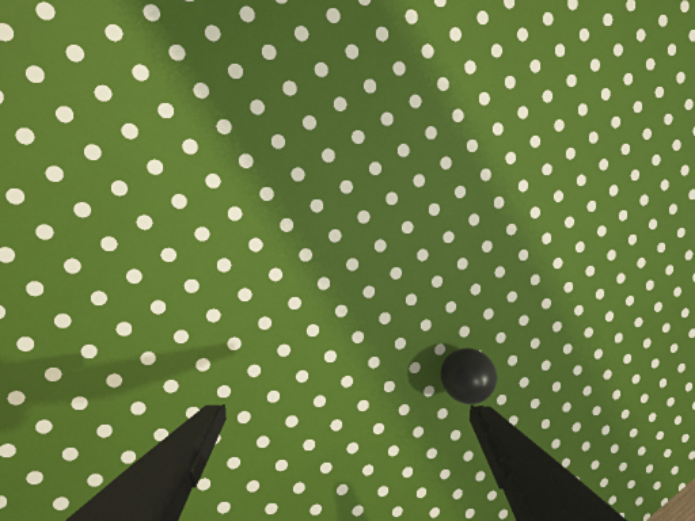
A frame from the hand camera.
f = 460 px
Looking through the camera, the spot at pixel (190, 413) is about 208 millimeters away.
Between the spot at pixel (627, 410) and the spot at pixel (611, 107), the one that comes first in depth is the spot at pixel (611, 107).
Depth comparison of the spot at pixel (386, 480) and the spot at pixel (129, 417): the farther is the spot at pixel (386, 480).
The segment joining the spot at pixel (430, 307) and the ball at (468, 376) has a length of 38 millimeters.
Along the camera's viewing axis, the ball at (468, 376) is 218 millimeters out.
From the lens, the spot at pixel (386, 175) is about 216 millimeters away.
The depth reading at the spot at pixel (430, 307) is 234 millimeters.
